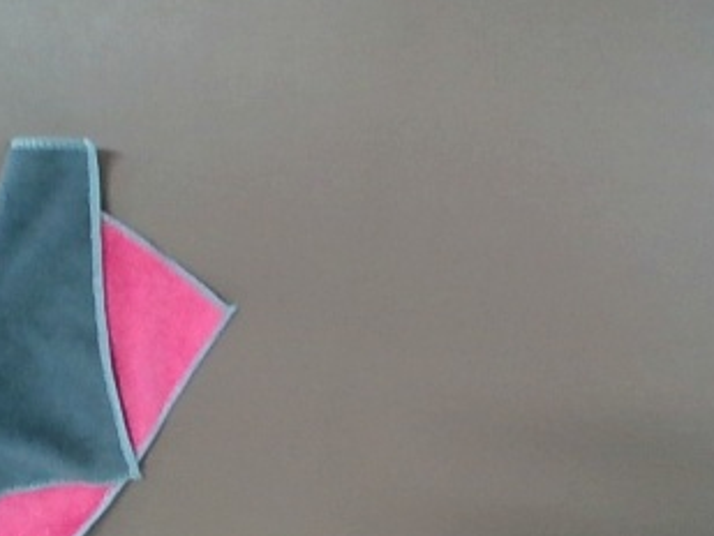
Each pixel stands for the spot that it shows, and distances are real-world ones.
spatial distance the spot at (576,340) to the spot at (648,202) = 9.9 centimeters
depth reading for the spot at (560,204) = 56.6 centimeters
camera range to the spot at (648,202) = 56.5 centimeters
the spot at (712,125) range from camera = 55.8 centimeters
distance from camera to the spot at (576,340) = 57.5 centimeters
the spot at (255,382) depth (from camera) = 58.4 centimeters
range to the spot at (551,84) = 55.8 centimeters
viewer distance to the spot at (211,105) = 56.2 centimeters
